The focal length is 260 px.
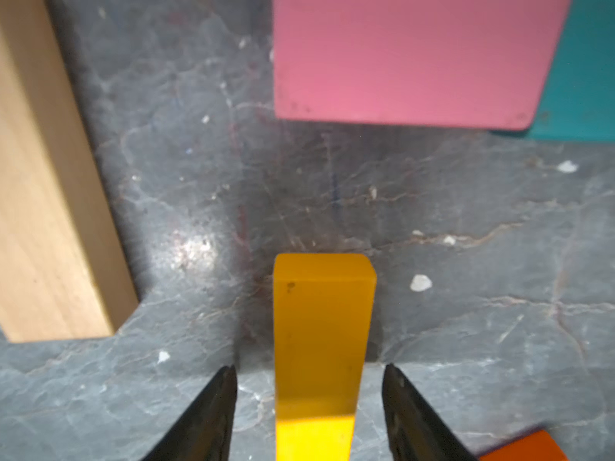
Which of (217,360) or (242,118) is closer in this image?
(242,118)

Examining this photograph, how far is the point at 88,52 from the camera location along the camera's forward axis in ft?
0.206

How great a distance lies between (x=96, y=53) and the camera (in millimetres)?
63

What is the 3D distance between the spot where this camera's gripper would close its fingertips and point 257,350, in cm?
2.4

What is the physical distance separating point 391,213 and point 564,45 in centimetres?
5.1

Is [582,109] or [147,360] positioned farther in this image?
[147,360]

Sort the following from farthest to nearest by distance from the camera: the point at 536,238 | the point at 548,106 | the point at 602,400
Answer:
the point at 602,400 > the point at 536,238 > the point at 548,106

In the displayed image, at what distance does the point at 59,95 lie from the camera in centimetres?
6.1

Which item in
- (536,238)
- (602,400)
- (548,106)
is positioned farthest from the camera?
(602,400)

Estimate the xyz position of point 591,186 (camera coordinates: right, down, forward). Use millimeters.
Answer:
(91, -13, 80)

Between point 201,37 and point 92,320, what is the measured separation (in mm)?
77

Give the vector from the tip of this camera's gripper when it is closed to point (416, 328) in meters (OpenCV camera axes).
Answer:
(0.038, -0.015, 0.003)

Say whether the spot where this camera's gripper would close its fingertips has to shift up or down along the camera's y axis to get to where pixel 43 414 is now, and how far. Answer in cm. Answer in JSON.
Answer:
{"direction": "down", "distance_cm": 1.8}

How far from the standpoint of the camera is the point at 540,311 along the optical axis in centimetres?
9.8

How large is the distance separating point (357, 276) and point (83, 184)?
0.074 m

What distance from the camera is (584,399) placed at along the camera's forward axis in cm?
11.9

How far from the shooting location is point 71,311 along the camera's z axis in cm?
7.3

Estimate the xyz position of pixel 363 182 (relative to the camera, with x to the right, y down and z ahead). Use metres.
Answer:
(0.017, -0.013, 0.077)

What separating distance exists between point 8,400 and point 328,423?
0.124 m

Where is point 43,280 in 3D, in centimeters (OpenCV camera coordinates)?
(-6.9, 1.2, 7.0)

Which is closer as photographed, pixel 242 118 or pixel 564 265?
pixel 242 118

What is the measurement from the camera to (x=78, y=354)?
9.7 cm

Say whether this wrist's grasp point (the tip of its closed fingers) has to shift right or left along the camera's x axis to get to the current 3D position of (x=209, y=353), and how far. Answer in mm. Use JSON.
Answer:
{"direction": "left", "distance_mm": 41}

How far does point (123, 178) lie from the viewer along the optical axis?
0.243 ft

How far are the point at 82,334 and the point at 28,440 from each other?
8.4cm

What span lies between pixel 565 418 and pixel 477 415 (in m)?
0.048

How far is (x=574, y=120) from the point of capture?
2.35 inches
